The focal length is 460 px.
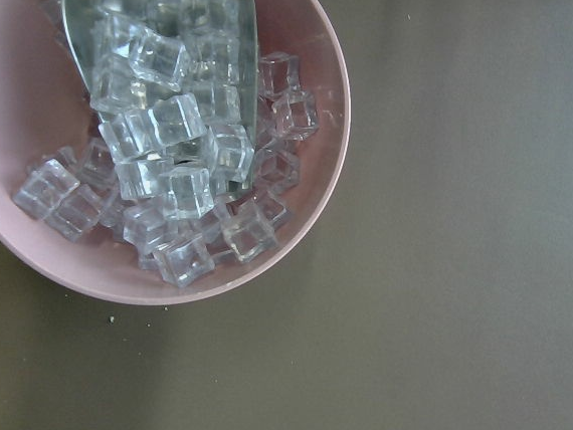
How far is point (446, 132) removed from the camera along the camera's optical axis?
33.8cm

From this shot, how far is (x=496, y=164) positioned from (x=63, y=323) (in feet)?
1.07

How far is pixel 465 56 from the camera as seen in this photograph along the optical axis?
1.118 feet

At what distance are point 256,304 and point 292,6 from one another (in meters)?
0.19

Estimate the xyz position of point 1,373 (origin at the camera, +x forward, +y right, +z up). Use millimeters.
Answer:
(316, -194, -108)

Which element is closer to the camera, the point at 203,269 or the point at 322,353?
the point at 203,269

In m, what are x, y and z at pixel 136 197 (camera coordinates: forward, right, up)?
(0.247, -0.080, 0.009)

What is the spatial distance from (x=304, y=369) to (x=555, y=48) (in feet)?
0.99

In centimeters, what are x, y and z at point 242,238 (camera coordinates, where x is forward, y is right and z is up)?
(25.7, -2.4, -1.3)

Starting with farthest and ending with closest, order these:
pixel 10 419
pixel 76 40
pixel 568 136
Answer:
pixel 568 136 → pixel 10 419 → pixel 76 40

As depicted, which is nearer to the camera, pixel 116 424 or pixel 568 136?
pixel 116 424

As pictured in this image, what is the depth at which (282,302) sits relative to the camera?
0.33 metres

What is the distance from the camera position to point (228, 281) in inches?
9.20

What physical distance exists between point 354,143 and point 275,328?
0.470ft

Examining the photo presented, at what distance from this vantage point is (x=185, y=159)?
9.67 inches

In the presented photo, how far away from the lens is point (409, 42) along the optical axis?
1.110 ft

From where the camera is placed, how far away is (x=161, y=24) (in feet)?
0.81

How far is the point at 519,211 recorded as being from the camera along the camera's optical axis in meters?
0.34

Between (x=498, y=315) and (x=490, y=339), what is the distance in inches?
0.70

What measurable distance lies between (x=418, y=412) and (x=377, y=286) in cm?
9.6

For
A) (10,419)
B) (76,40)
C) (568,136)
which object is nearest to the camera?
(76,40)

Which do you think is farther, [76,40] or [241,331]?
[241,331]

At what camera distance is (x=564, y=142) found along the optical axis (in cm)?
34.4
